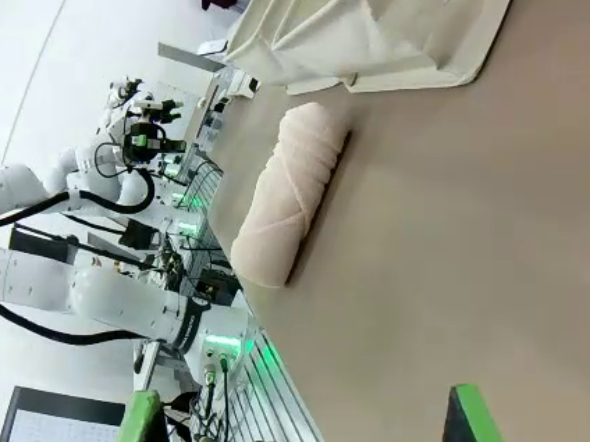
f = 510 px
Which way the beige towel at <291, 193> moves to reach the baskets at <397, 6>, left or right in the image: right.
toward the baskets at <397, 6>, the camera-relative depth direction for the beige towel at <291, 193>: closer
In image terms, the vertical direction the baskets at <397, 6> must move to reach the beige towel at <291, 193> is down.
